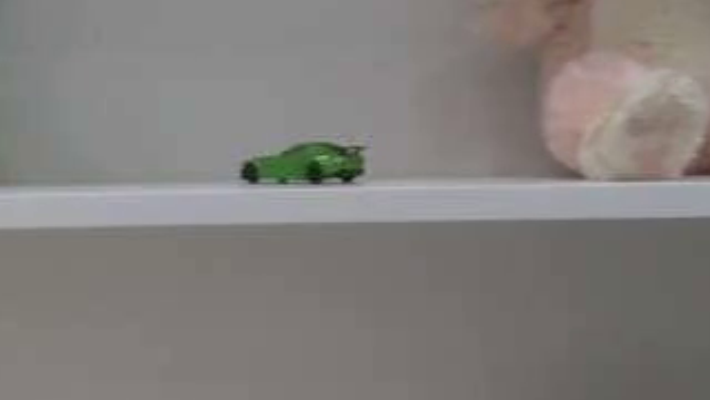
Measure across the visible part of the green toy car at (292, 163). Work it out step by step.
Actual size ≈ 7.3 cm
Edge pixels: (247, 163), (362, 163)
Apparent size = 362 − 247 = 115 px
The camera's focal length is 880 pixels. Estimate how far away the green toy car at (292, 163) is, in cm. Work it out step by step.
Distance from the camera = focal length × actual size / apparent size = 880 × 7.3 / 115 = 55.9 cm
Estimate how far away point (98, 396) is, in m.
0.73
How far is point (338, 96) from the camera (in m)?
0.68
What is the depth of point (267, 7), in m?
0.67
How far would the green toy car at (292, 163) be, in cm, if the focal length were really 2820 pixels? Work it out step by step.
Distance from the camera = focal length × actual size / apparent size = 2820 × 7.3 / 115 = 179.0 cm
